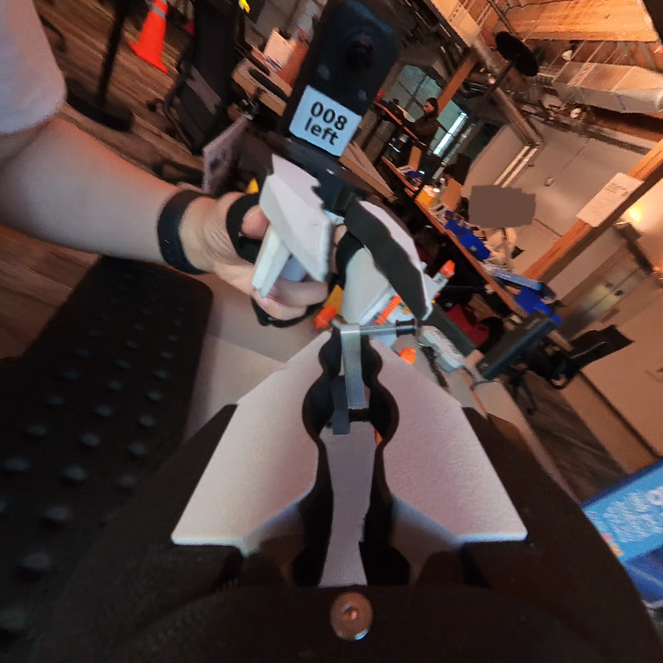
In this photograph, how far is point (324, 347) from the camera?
124 mm

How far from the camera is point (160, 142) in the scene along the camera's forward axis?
105.60 inches

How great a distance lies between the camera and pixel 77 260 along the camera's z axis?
138.1cm

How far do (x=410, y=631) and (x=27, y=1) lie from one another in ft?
1.249

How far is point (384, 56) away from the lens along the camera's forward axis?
0.714 ft

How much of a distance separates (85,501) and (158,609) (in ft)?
0.551

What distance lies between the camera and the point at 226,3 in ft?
5.173

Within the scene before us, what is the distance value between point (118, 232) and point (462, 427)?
0.313 meters

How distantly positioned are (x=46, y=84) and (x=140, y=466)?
27.4 cm

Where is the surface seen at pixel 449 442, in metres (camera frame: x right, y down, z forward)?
(0.028, 0.026, 0.080)

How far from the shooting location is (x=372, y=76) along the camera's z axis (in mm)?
225

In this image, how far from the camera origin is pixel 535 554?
5.5 cm

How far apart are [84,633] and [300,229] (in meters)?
0.129

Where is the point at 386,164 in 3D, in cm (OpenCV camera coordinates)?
(72.0, -204.6, 466.1)

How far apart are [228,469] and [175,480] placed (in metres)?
0.011

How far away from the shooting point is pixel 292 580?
0.704 feet

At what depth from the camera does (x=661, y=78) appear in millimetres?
3456

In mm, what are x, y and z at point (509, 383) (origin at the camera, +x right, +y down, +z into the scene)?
(1740, 523, 3297)
